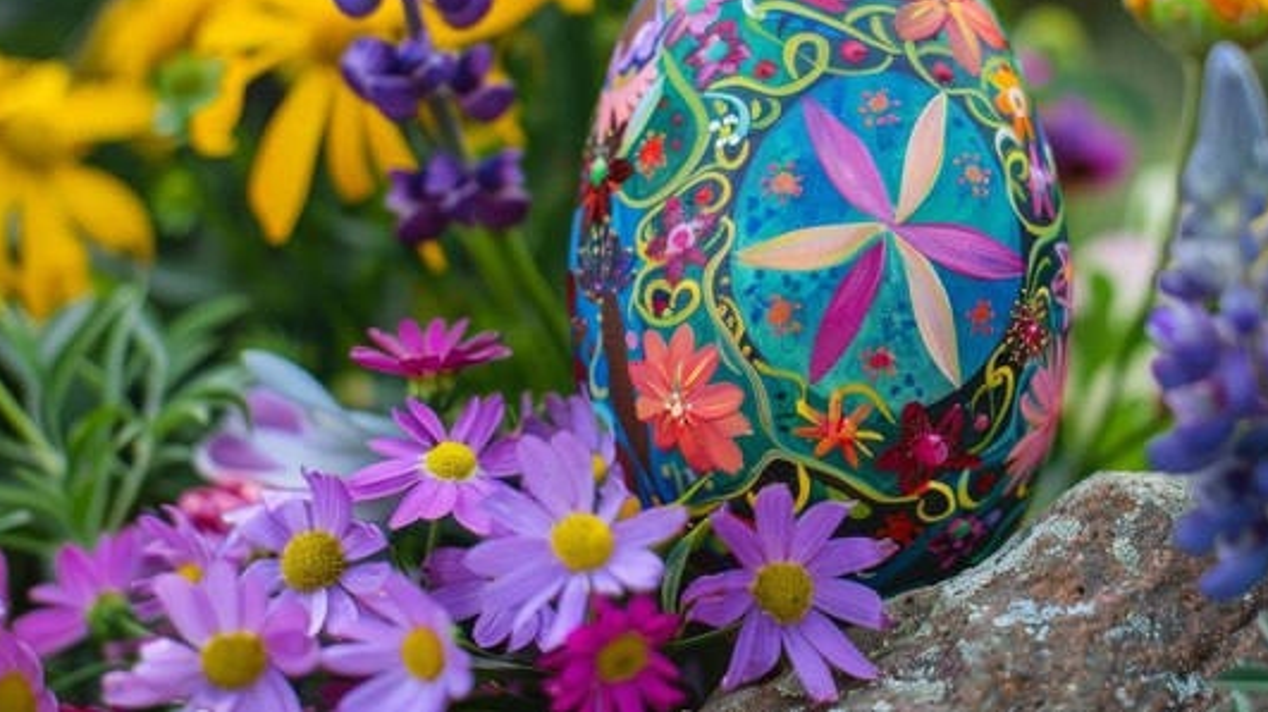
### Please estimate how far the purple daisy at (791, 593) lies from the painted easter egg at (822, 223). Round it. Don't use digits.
Six centimetres.

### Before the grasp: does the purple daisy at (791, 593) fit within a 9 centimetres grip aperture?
Yes.

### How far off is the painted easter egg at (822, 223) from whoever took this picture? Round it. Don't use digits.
Forty-eight centimetres.

